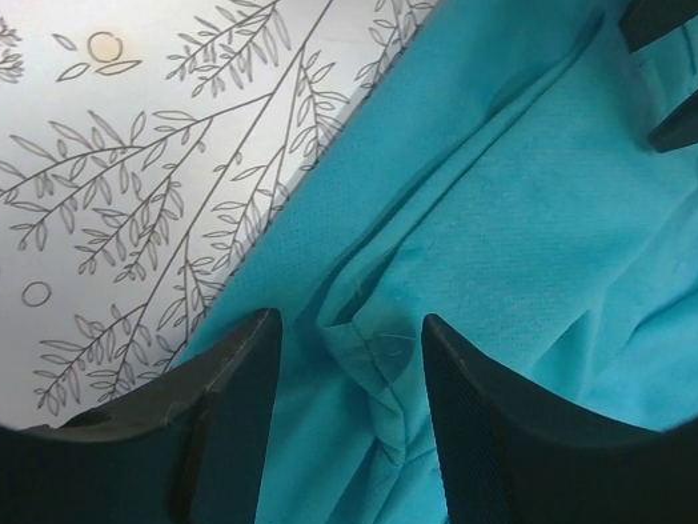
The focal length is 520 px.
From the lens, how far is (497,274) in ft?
0.55

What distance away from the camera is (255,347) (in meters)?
0.12

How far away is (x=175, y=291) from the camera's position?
142 mm

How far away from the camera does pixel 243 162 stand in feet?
0.47

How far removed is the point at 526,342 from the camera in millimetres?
170

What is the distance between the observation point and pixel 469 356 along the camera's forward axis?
0.11 metres

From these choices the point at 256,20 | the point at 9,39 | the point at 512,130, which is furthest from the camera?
the point at 512,130

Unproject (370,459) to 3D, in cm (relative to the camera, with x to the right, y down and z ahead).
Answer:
(0.7, 6.2, 16.5)

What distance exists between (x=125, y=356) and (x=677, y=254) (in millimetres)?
220

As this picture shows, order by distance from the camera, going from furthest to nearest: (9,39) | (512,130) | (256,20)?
(512,130), (256,20), (9,39)

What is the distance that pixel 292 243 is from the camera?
0.15 meters

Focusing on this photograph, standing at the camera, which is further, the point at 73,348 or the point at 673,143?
the point at 673,143

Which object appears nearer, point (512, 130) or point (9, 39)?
point (9, 39)

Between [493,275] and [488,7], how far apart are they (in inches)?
3.33

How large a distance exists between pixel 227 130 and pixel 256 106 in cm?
1.1

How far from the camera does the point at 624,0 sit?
178mm

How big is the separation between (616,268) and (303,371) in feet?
0.38

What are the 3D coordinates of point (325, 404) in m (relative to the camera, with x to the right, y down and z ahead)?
(-0.007, 0.044, 0.160)

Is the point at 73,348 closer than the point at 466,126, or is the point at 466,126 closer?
the point at 73,348

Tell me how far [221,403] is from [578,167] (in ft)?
0.47

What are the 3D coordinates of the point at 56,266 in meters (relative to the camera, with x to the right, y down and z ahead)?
(-0.072, 0.001, 0.128)

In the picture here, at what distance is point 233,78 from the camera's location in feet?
0.46

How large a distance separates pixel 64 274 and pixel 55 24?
59 millimetres
